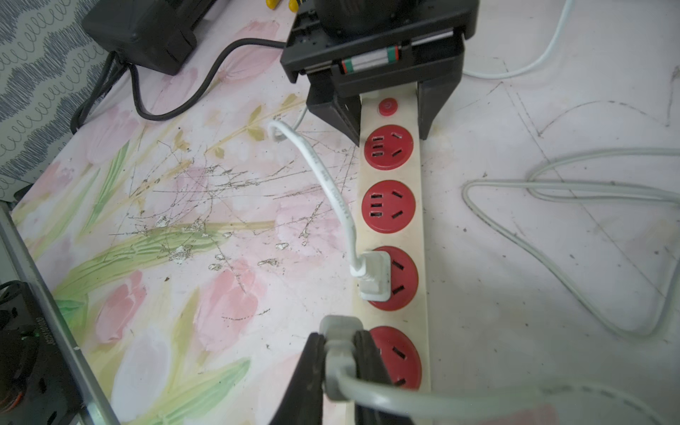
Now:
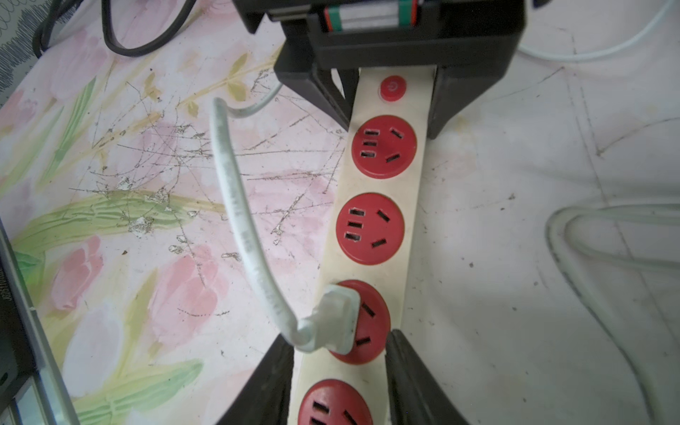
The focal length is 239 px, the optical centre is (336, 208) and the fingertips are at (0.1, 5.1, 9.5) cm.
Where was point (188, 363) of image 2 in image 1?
[237, 362]
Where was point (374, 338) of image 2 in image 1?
[407, 285]
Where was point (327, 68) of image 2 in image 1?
[344, 96]
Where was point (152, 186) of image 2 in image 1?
[188, 219]
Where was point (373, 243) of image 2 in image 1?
[393, 215]
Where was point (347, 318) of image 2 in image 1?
[382, 272]
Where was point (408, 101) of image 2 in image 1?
[401, 113]
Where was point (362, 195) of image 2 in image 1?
[378, 183]
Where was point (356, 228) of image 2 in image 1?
[378, 207]
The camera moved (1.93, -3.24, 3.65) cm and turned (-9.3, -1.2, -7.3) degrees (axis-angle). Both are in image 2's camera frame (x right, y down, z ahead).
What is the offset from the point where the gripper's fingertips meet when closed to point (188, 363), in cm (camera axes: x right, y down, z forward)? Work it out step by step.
In image 1: (237, 362)
Lens distortion: small
With the camera's turn undone = (237, 362) rotated by (9.3, 1.2, 7.3) degrees = (236, 299)
Parallax in y = 299 − 363 = -64 px
Pixels from centre = 299 − 208 = 91 px
Depth = (focal length × move down − pixels from centre × move ahead) ÷ parallax = (239 × (-3.24) − 91 × 3.65) ÷ (-64) = (-774.36 − 332.15) ÷ (-64) = -1106.51 ÷ (-64) = 17.3 cm
Right of the camera ≈ -10.7 cm
Down from the camera ≈ 10.5 cm
From the fingertips = (right, down, depth) − fingertips = (-10.7, 10.5, 17.3) − (0.1, 5.1, 9.5) = (-10.8, 5.4, 7.8) cm
Would closing now pinch that exact spot? no
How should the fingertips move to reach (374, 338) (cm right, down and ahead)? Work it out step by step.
In image 1: (407, 285)
Lens distortion: small
With the camera's turn undone = (407, 285) rotated by (9.3, 1.2, 7.3) degrees = (402, 253)
Parallax in y = 253 − 338 = -85 px
Pixels from centre = 253 − 208 = 45 px
Depth = (focal length × move down − pixels from centre × move ahead) ÷ parallax = (239 × (-3.24) − 45 × 3.65) ÷ (-85) = (-774.36 − 164.25) ÷ (-85) = -938.61 ÷ (-85) = 11.0 cm
Right of the camera ≈ 1.8 cm
Down from the camera ≈ 5.6 cm
From the fingertips = (right, down, depth) − fingertips = (1.8, 5.6, 11.0) − (0.1, 5.1, 9.5) = (1.7, 0.5, 1.5) cm
Would closing now pinch that exact spot? maybe
